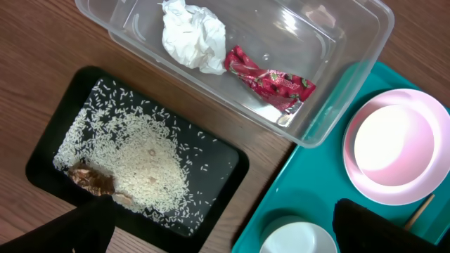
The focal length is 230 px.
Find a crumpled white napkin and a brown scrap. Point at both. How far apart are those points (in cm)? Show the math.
Crumpled white napkin: at (191, 36), depth ≈ 30.4 cm
Brown scrap: at (92, 178), depth ≈ 33.3 cm
Offset in the image plane ≈ 24.7 cm
Depth offset = 33.3 - 30.4 = 2.9 cm
Total distance = √(offset in the image plane² + depth offset²) = √(24.7² + 2.9²) = 24.9 cm
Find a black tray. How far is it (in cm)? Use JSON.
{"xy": [225, 158], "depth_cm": 36.2}
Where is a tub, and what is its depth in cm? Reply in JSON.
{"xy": [337, 42], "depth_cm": 35.3}
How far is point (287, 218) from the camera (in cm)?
36.4
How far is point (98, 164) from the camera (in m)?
0.35
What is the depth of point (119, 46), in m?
0.34
